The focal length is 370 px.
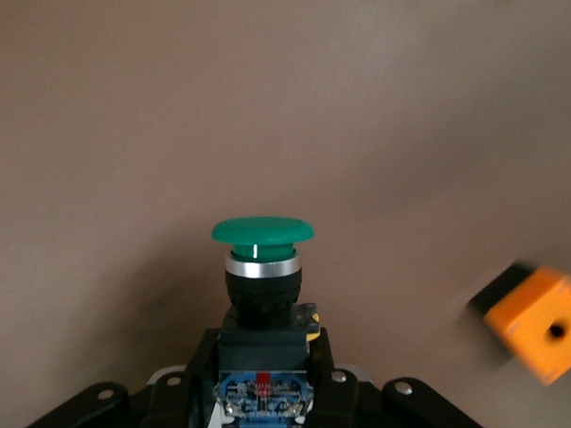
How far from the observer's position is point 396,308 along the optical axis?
1.272 ft

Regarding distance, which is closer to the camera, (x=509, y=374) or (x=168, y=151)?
(x=168, y=151)

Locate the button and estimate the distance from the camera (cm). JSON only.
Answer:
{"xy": [261, 259], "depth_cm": 12.9}

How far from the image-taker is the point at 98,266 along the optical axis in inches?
14.05

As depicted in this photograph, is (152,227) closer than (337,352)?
Yes

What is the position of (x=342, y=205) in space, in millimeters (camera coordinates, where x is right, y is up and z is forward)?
(57, 9, 368)

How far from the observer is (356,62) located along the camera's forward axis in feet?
1.145

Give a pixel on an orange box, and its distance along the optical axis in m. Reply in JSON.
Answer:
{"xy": [544, 320], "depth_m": 0.334}

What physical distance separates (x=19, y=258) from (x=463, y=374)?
0.477 m

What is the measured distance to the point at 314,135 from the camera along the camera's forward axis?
1.168 ft

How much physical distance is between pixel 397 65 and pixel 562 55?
171mm

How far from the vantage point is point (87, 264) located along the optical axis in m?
0.356

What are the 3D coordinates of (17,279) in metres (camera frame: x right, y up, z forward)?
(-0.258, -0.064, 0.352)

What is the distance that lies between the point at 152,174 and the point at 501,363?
42.7 cm

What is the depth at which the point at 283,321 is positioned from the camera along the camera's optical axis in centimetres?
13.4

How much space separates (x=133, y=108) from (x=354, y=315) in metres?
0.300

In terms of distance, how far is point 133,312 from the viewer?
366mm

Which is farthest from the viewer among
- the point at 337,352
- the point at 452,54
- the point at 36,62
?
the point at 337,352

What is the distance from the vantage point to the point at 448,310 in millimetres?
393
